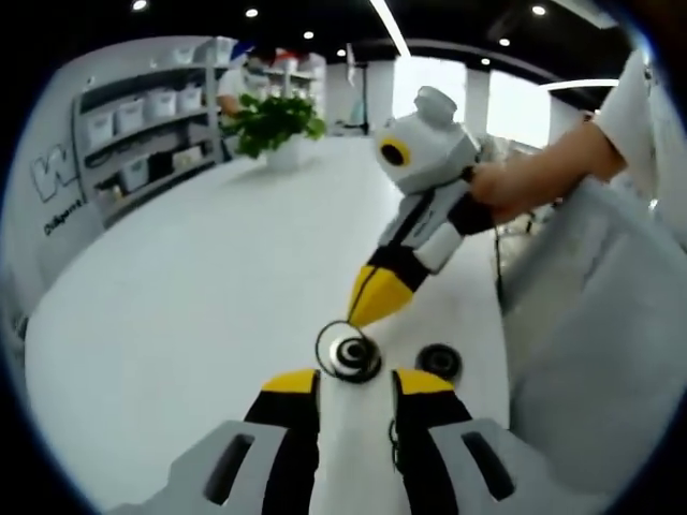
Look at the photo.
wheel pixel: (353,357)
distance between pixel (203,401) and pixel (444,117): 0.311 m
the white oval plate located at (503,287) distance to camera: No white oval plate in view
